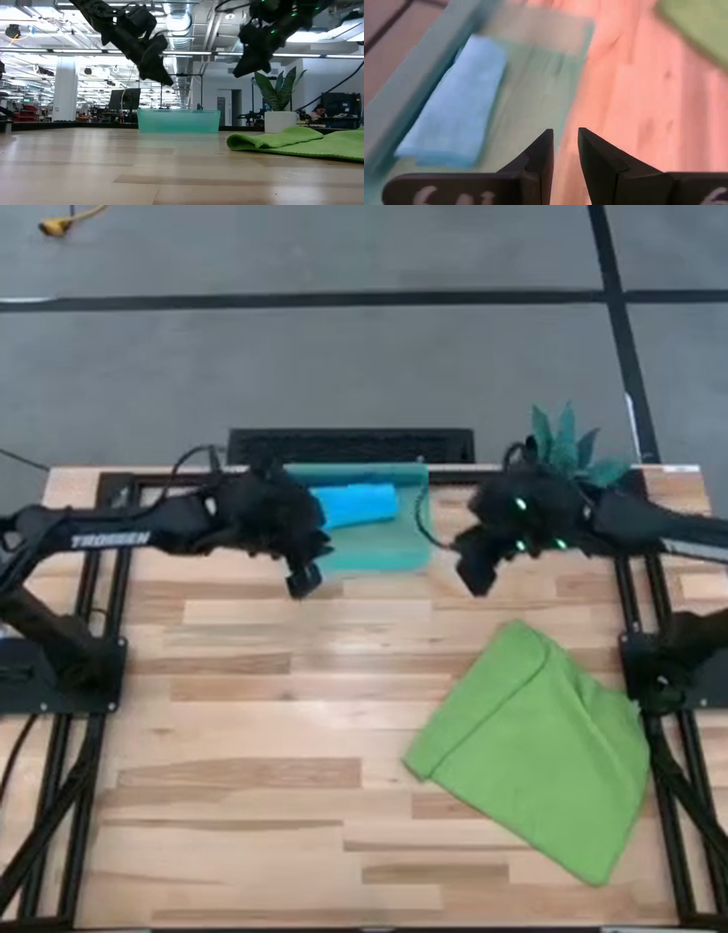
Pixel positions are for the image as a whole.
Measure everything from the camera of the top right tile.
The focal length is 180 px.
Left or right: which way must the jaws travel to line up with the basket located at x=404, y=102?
Left.
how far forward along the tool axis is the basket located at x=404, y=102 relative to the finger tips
Roughly 95 mm.
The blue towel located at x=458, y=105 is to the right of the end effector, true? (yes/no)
No.
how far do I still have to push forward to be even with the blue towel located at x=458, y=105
Roughly 87 mm.
